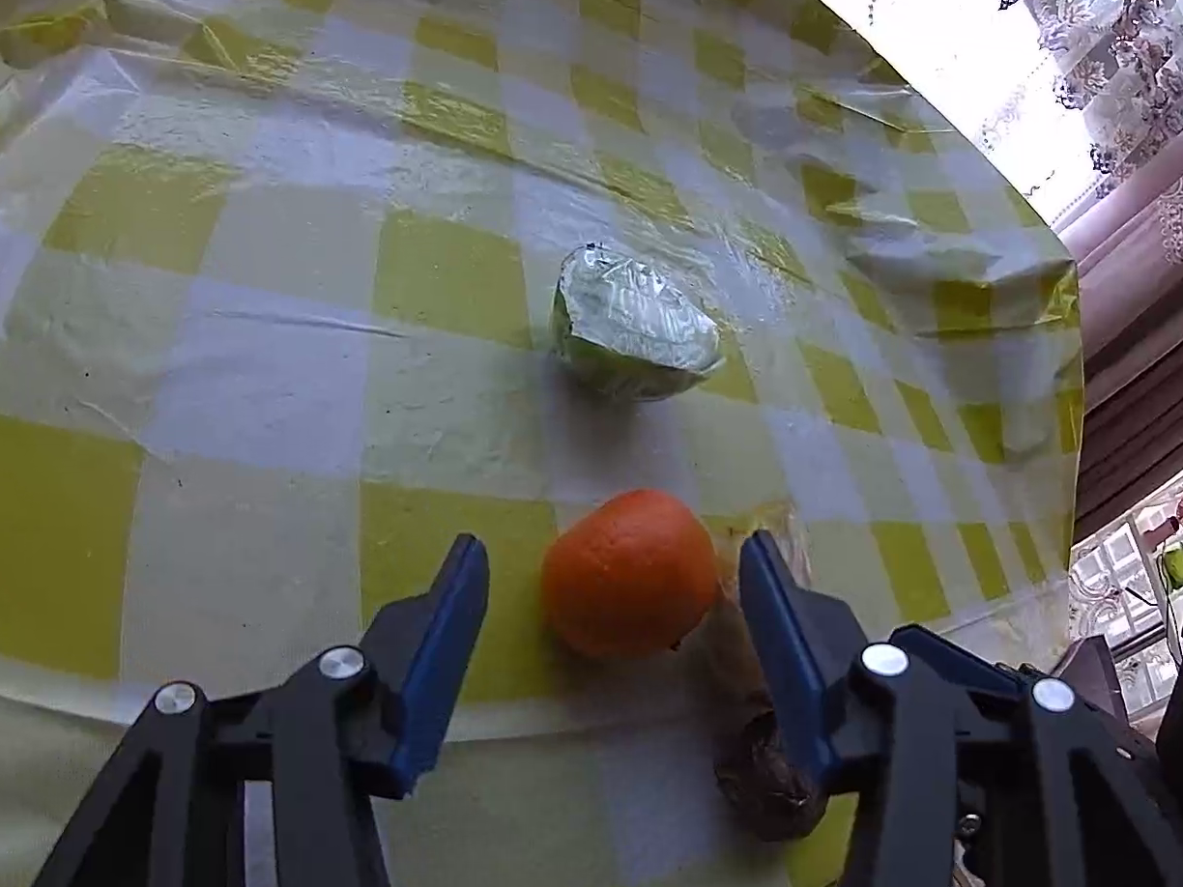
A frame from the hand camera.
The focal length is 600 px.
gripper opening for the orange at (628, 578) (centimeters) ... 4.2
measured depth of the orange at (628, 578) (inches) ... 4.9
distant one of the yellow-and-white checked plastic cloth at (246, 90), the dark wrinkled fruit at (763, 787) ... yellow-and-white checked plastic cloth
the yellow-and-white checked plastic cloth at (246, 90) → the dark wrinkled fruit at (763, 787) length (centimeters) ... 30.2
